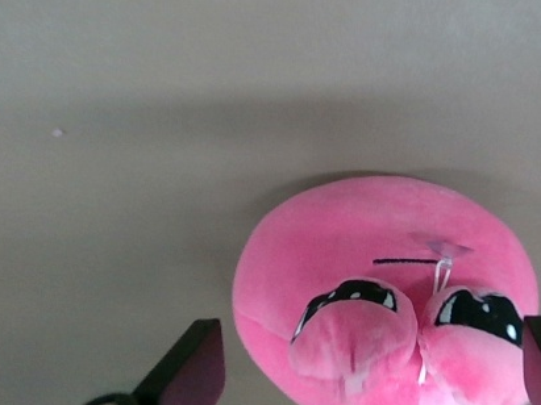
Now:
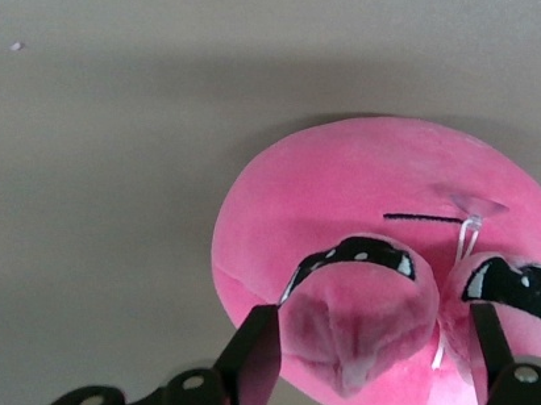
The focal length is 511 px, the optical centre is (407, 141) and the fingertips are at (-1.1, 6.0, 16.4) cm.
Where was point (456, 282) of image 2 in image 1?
[431, 311]
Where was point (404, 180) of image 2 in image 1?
[389, 231]
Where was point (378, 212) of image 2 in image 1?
[368, 258]
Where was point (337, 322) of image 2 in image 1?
[339, 347]
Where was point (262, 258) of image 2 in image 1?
[277, 302]
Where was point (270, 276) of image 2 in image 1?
[284, 317]
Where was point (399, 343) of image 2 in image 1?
[386, 361]
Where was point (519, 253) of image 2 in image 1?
[484, 285]
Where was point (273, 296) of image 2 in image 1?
[288, 332]
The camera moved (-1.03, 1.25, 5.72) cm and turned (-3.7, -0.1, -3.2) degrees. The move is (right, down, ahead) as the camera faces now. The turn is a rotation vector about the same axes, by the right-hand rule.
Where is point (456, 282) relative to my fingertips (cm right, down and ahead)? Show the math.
Match in image 1: (431, 311)
Lens distortion: small
With the camera's turn undone = (431, 311) rotated by (3.7, 0.1, 3.2) degrees = (423, 276)
Disparity in x = 423 - 456 = -33 px
Pixels from centre = 423 - 407 = 16 px
Depth = (focal length * move right - pixels from centre * move ahead) / disparity = (511 * (-1.03) - 16 * 5.72) / (-33) = (-526.33 - 91.52) / (-33) = -617.85 / (-33) = 18.7 cm
Right of the camera = (x - centre x) * depth / focal length = (456 - 407) * 18.7 / 511 = 1.8 cm
Down from the camera = (y - centre y) * depth / focal length = (282 - 141) * 18.7 / 511 = 5.2 cm
From the fingertips = (right, down, depth) - fingertips = (1.8, 5.2, 18.7) - (-1.1, 6.0, 16.4) = (2.9, -0.8, 2.3) cm
Would closing now pinch that exact spot? no
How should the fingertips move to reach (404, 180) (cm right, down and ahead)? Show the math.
Match in image 1: (389, 231)
Lens distortion: small
With the camera's turn undone = (389, 231) rotated by (3.7, 0.1, 3.2) degrees = (386, 196)
Disparity in x = 386 - 404 = -18 px
Pixels from centre = 386 - 407 = -21 px
Depth = (focal length * move right - pixels from centre * move ahead) / disparity = (511 * (-1.03) - (-21) * 5.72) / (-18) = (-526.33 - (-120.12)) / (-18) = -406.21 / (-18) = 22.6 cm
Right of the camera = (x - centre x) * depth / focal length = (404 - 407) * 22.6 / 511 = -0.1 cm
Down from the camera = (y - centre y) * depth / focal length = (180 - 141) * 22.6 / 511 = 1.7 cm
From the fingertips = (right, down, depth) - fingertips = (-0.1, 1.7, 22.6) - (-1.1, 6.0, 16.4) = (1.0, -4.3, 6.2) cm
Would closing now pinch that exact spot? no
